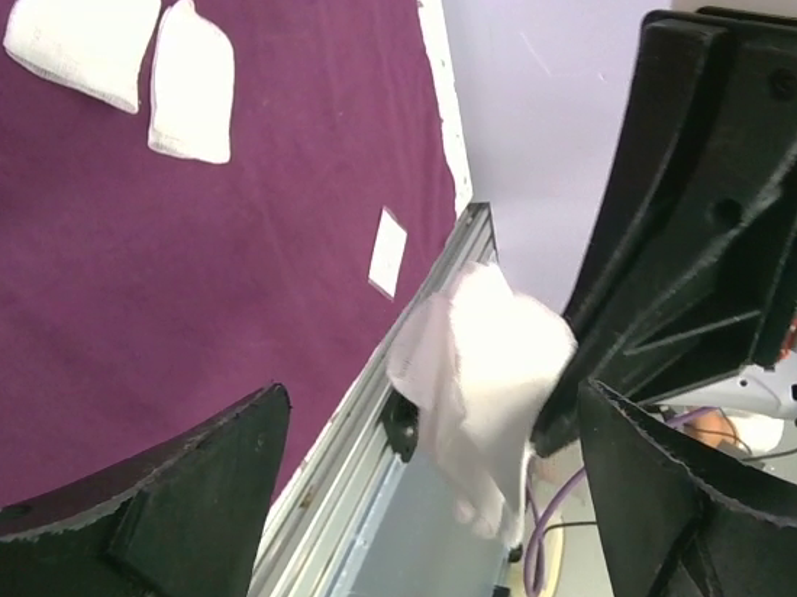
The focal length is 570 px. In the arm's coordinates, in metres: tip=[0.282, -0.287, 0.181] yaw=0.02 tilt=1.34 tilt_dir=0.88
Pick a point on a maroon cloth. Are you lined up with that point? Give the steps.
Maroon cloth: pixel (163, 286)
Spot straight below the gripper: (433, 387)
Offset right in the picture ~ 0.074 m, after correcting for the viewing angle (in raw pixels, the point is left of the landing spot)
Offset up in the picture ~ 0.026 m
Picture right, in the arm's axes = (cos(yaw), sin(yaw)) = (cos(0.02), sin(0.02)) = (1.000, 0.020)
Picture up, in the arm's axes = (-sin(yaw), cos(yaw)) = (-0.020, 1.000)
Move = offset right * picture right + offset up * picture up = 0.074 * (1.000, 0.020) + 0.026 * (-0.020, 1.000) = (0.073, 0.027) m
Target = tip + move = (0.282, -0.287) + (0.073, 0.027) = (0.355, -0.260) m
Distance to move = sqrt(0.073**2 + 0.027**2) = 0.078 m
Lined up (within 0.02 m)? 0.078 >= 0.02, so no
